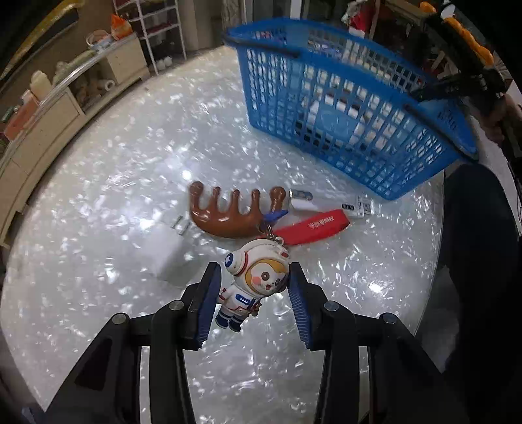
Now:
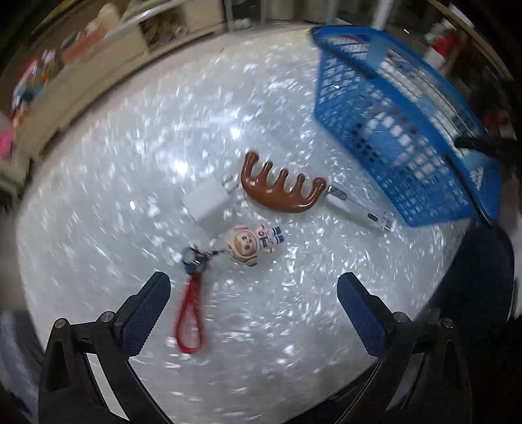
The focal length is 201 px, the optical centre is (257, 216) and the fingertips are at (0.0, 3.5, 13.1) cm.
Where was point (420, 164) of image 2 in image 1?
[379, 128]
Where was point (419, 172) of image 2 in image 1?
[380, 138]
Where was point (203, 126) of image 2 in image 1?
[141, 171]
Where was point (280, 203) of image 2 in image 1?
[241, 228]
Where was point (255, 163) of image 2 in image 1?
[202, 193]
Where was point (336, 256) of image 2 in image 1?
[323, 262]
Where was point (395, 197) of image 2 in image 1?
[363, 177]
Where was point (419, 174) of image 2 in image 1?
[381, 140]
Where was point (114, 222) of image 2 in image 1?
[80, 299]
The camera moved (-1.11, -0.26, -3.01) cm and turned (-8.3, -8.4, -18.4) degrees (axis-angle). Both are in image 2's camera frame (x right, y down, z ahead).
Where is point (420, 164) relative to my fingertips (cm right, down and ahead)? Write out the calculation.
Same point in image 1: (379, 128)
Lens distortion: too large to triangulate
Depth ≈ 14.0 cm
Right of the camera ≈ 15.7 cm
Down from the camera ≈ -5.1 cm
From the fingertips = (right, down, depth) - fingertips = (15.7, -5.1, 14.0) - (0.0, 3.5, 13.1) = (15.7, -8.6, 0.9) cm
Between the fingers? no
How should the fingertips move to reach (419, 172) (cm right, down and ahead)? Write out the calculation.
Same point in image 1: (380, 138)
Lens distortion: too large to triangulate
Depth ≈ 14.9 cm
Right of the camera ≈ 16.3 cm
Down from the camera ≈ -4.5 cm
From the fingertips = (right, down, depth) - fingertips = (16.3, -4.5, 14.9) - (0.0, 3.5, 13.1) = (16.3, -8.0, 1.8) cm
Between the fingers? no
